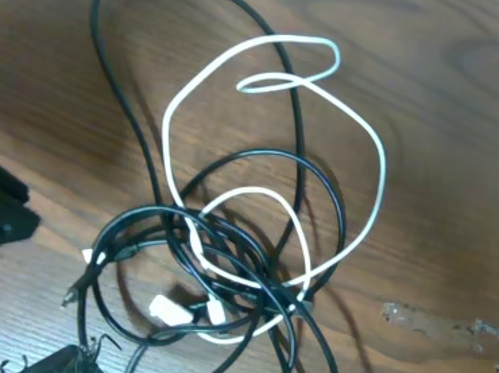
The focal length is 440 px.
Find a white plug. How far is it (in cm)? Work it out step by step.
Pixel: (163, 309)
Endpoints: (153, 302), (188, 324)
Span in the image = √((188 - 153)² + (324 - 302)²) = 41 px
True span ≈ 2.8 cm
Distance from the camera = focal length · true span / span in the image = 440 · 2.8 / 41 = 30.0 cm
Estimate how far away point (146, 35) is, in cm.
32.8
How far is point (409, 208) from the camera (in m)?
0.335
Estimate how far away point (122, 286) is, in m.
0.301
